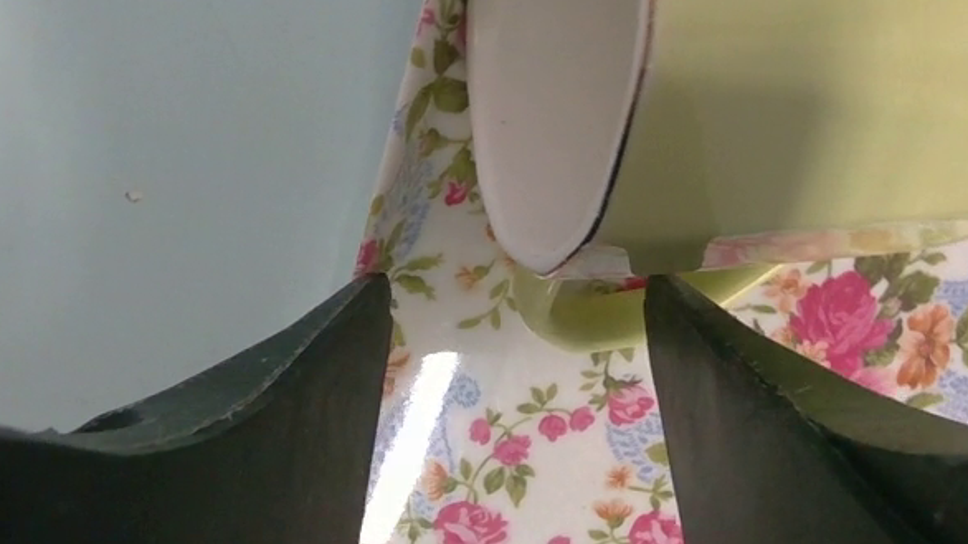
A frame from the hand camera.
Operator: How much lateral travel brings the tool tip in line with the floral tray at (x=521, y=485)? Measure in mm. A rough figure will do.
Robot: 1mm to the right
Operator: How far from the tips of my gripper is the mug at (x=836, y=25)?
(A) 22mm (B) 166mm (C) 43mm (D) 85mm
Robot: (D) 85mm
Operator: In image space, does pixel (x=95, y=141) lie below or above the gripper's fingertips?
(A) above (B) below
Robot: (A) above
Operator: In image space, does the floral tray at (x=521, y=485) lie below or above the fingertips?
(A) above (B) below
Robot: (B) below
